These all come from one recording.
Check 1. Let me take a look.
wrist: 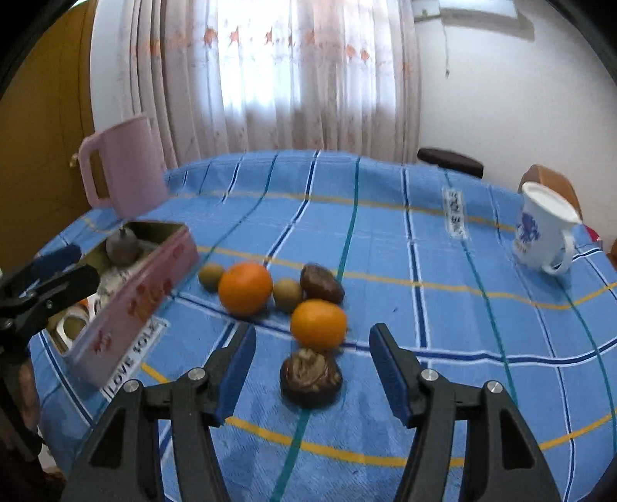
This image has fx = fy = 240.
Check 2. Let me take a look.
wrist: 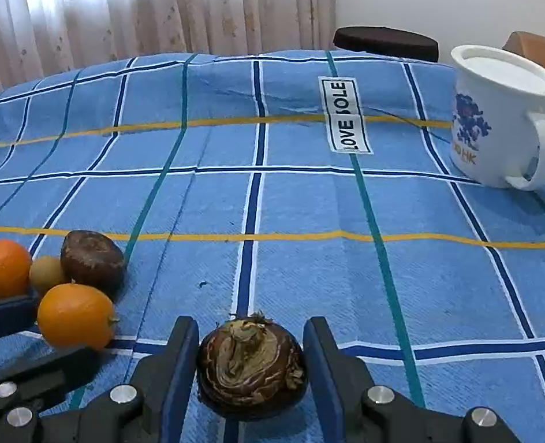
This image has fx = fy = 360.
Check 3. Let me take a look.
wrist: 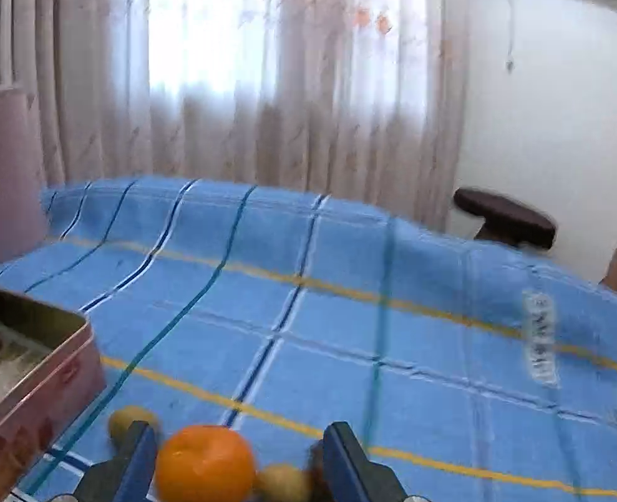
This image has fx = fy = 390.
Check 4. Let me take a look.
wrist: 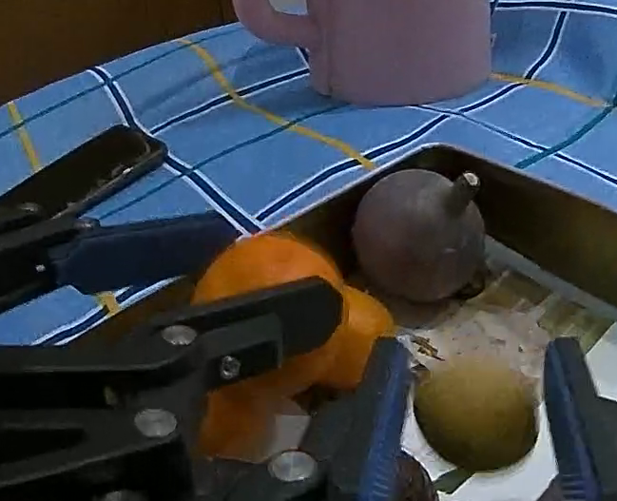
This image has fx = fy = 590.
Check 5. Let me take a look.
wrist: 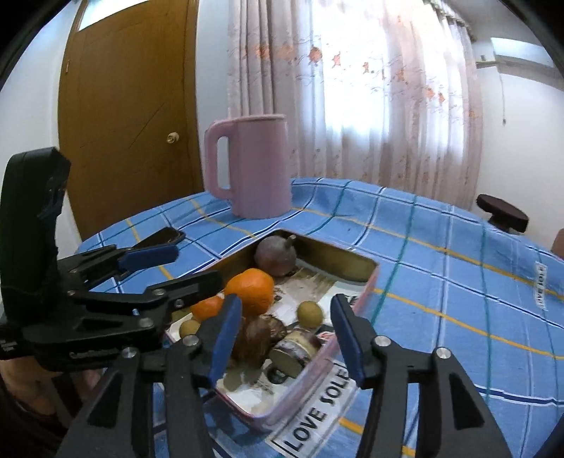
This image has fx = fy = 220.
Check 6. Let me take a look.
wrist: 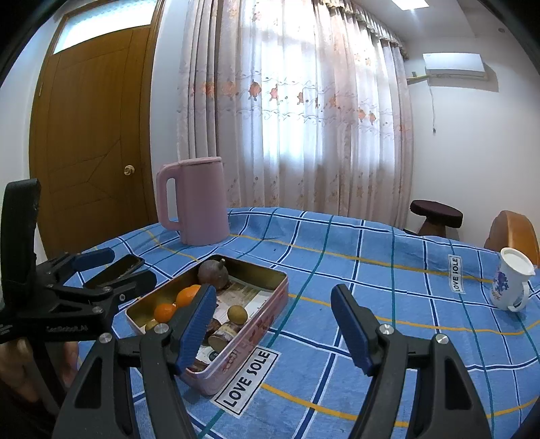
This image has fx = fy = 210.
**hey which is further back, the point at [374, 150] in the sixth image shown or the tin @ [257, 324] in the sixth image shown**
point at [374, 150] in the sixth image shown

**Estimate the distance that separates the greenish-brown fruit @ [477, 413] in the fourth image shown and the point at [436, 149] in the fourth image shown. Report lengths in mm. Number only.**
151

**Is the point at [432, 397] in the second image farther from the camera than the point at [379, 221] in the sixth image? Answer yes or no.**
no

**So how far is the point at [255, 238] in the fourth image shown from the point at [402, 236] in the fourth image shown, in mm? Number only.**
58

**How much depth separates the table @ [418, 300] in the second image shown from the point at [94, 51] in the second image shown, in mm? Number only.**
904

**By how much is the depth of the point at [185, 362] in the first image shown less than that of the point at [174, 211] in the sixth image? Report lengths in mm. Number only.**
855

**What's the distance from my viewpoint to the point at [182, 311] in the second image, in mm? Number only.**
169

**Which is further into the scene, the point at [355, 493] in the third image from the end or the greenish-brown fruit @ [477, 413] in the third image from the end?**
greenish-brown fruit @ [477, 413] in the third image from the end

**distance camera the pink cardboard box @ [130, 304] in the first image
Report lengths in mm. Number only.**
166

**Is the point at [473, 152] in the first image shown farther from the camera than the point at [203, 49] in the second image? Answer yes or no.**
yes

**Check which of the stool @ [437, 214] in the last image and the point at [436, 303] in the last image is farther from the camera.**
stool @ [437, 214] in the last image

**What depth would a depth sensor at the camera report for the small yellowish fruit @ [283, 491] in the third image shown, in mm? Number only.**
139

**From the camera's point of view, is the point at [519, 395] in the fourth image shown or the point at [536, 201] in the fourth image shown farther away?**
point at [536, 201] in the fourth image shown

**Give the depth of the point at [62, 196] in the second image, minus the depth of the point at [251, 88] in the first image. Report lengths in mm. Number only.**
-708

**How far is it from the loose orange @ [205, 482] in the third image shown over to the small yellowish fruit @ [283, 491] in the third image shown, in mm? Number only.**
35

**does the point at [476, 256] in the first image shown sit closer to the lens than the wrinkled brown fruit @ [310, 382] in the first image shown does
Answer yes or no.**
no

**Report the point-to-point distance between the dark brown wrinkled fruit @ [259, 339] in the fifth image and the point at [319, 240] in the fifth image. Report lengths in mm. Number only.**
143

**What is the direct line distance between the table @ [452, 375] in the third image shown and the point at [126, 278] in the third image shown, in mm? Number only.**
297

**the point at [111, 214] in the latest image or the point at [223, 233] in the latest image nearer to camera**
point at [223, 233] in the latest image

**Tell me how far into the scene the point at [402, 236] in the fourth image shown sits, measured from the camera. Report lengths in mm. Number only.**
205

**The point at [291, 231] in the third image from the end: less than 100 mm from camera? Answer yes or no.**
no

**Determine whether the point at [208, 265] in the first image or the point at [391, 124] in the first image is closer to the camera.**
point at [208, 265] in the first image

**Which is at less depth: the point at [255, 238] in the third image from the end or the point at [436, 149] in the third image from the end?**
point at [255, 238] in the third image from the end

